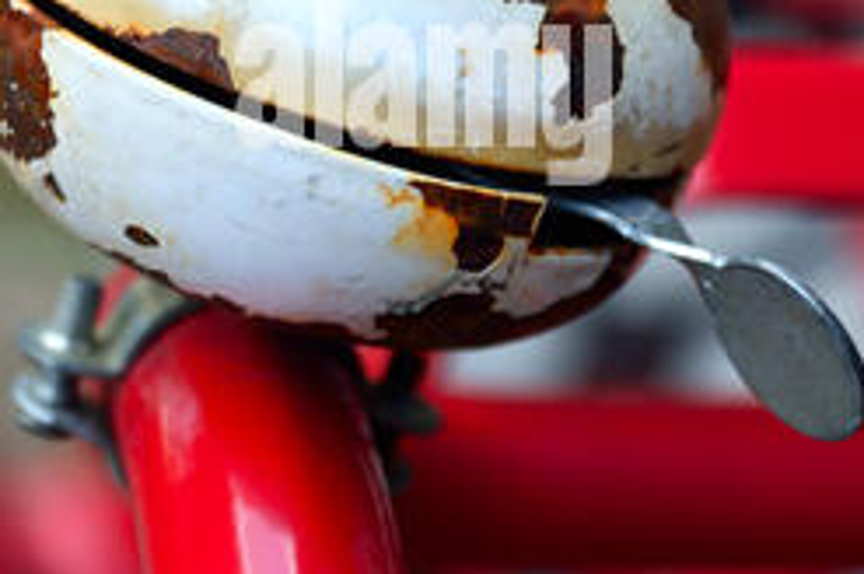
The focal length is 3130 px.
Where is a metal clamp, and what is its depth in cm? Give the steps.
Location: (89, 358)
Opposite edges: (33, 432), (148, 281)
Span in pixels = sqrt((148 - 33)^2 + (432 - 281)^2) = 190 px
Real span: about 1.8 cm
Distance = focal length * real span / span in pixels = 3130 * 1.8 / 190 = 29.7 cm
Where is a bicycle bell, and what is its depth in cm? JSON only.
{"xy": [362, 8], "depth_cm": 25.5}
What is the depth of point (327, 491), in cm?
28.1
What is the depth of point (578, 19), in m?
0.263
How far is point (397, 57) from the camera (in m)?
0.255
